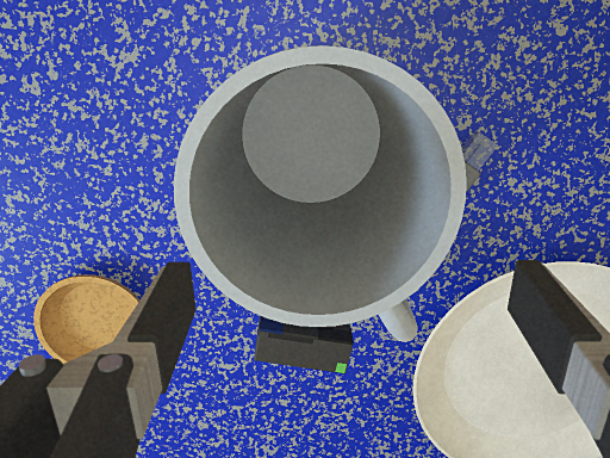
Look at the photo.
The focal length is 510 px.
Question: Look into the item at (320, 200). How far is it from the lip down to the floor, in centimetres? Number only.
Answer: 10

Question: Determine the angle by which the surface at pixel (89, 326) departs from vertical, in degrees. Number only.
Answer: 90

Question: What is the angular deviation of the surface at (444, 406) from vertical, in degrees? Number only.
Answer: 65

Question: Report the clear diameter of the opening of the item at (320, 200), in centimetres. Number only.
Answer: 8

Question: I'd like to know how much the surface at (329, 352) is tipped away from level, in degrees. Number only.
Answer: 0

